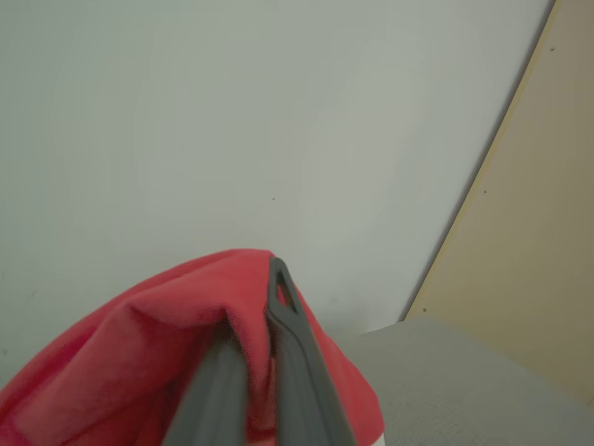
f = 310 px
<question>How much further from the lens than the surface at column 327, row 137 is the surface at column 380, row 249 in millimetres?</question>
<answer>Approximately 256 mm.</answer>
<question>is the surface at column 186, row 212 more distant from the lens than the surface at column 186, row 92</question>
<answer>Yes.</answer>
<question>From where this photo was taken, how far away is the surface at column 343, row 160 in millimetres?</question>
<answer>Approximately 619 mm.</answer>
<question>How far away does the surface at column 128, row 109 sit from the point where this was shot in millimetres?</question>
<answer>Approximately 364 mm.</answer>
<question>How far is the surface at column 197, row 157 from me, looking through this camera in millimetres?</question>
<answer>Approximately 439 mm.</answer>
